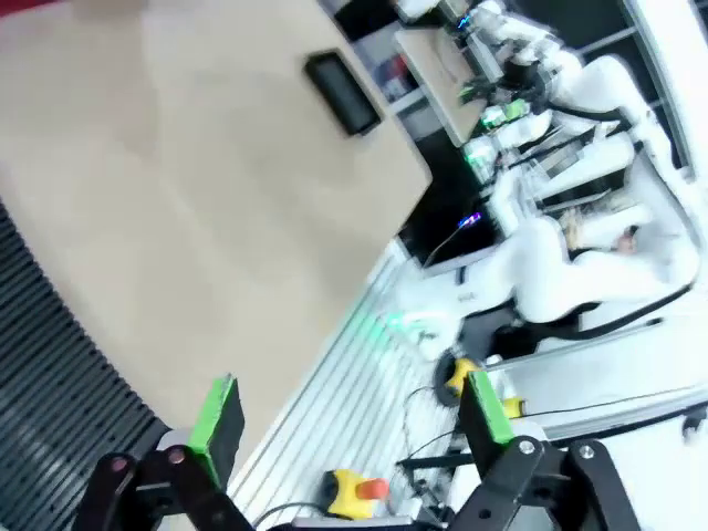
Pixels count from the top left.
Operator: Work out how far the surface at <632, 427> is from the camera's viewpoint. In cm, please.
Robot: 90.2 centimetres.
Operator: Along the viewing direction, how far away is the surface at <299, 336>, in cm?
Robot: 50.7 centimetres.
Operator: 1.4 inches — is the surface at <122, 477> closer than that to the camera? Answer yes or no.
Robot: No.
